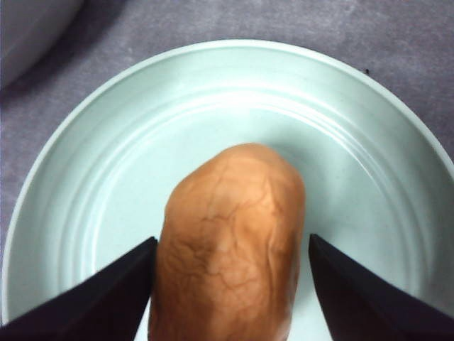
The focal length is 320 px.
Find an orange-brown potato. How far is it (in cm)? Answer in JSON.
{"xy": [228, 257], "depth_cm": 9.7}
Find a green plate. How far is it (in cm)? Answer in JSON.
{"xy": [374, 167], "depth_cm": 14.4}
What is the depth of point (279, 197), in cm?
10.3
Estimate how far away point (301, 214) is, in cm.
11.4
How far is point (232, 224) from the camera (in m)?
0.099
